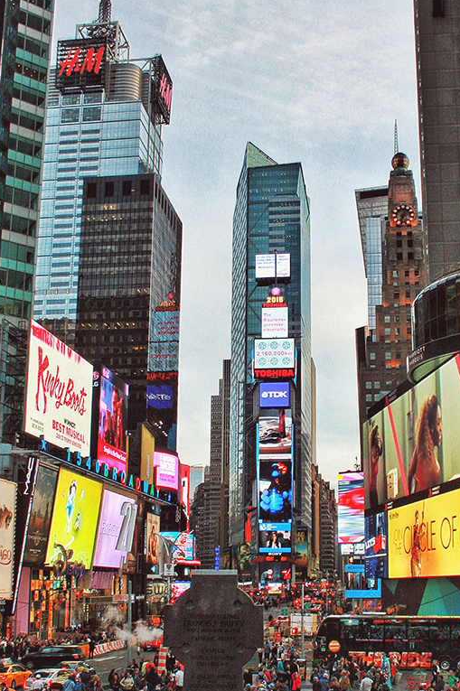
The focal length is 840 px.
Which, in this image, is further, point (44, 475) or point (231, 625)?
point (44, 475)

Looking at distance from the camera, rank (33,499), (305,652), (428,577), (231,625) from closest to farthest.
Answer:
(231,625) → (305,652) → (33,499) → (428,577)

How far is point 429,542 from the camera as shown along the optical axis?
65.4 meters

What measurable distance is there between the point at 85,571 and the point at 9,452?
13.0 meters

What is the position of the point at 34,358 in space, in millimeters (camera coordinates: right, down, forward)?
(-13230, 865, 56821)

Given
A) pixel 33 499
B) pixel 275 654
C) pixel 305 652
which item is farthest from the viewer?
pixel 33 499

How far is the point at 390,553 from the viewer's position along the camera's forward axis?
78.6 m

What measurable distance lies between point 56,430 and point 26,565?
400 inches

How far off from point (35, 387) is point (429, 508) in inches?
1258

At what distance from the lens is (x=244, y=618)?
50.0 feet

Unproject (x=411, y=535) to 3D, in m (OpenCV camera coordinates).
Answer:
(15.55, 16.25, 71.29)

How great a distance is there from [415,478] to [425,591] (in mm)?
9230

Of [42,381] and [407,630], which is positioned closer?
[407,630]

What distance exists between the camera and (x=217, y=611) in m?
15.3

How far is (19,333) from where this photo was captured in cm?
7881

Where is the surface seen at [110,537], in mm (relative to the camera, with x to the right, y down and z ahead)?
(-10130, 16354, 70939)

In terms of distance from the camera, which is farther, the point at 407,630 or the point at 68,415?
the point at 68,415

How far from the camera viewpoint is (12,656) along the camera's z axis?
3924cm

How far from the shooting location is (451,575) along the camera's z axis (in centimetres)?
5972

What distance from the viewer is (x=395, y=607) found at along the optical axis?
7458cm

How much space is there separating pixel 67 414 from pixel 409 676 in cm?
3338

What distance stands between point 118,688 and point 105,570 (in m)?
46.7

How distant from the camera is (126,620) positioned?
7084 centimetres
